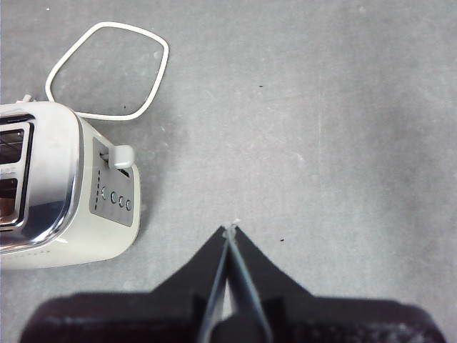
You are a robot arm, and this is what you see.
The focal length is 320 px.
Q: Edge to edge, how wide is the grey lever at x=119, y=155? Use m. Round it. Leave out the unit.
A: 0.04
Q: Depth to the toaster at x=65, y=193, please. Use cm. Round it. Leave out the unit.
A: 30
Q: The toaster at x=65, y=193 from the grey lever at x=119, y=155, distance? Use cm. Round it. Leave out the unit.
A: 7
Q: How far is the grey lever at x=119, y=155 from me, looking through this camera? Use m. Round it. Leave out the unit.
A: 0.35
